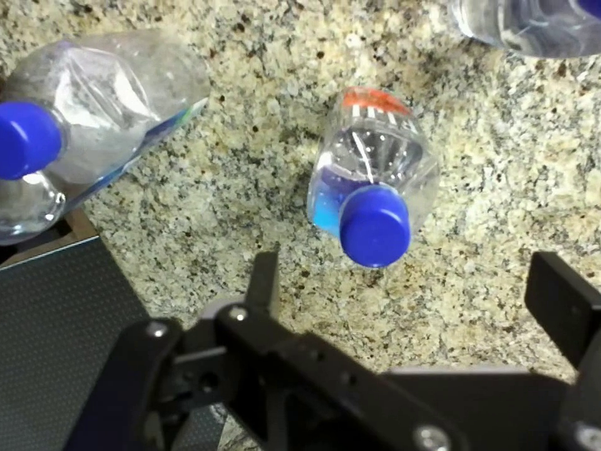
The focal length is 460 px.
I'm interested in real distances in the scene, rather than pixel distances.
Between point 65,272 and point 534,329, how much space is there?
149.1 centimetres

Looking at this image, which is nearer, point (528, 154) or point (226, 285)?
point (528, 154)

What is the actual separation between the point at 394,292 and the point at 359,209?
0.792 feet

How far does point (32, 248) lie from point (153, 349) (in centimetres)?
163.1

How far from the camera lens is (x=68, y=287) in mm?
1563

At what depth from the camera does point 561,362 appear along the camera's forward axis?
423 mm

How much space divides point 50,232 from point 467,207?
1.383 meters

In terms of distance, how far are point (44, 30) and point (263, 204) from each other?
205mm

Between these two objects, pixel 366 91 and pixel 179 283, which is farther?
pixel 179 283

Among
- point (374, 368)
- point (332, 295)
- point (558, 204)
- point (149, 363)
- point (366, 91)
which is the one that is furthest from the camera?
point (374, 368)

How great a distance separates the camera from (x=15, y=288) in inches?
62.47

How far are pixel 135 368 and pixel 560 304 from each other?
119 millimetres

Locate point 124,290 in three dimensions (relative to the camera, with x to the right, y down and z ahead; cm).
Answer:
(-57.7, 21.4, 154.2)

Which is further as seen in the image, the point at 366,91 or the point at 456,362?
the point at 456,362

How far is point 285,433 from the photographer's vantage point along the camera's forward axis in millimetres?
101

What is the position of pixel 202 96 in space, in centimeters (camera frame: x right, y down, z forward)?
(-6.8, -9.0, 32.5)

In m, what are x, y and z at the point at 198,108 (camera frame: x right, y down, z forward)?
(-0.072, -0.082, 0.327)

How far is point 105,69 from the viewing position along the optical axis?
230mm

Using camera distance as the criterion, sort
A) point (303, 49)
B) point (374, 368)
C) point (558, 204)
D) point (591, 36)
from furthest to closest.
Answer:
point (374, 368)
point (558, 204)
point (303, 49)
point (591, 36)

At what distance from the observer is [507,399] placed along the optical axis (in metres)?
0.087

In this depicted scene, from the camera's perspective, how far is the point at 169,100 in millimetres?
267

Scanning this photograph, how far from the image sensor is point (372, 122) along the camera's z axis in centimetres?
23.3

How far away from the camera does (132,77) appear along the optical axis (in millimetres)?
241
